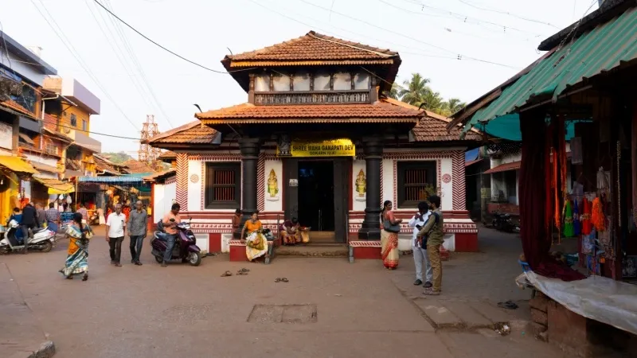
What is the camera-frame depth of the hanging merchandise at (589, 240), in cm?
620.7
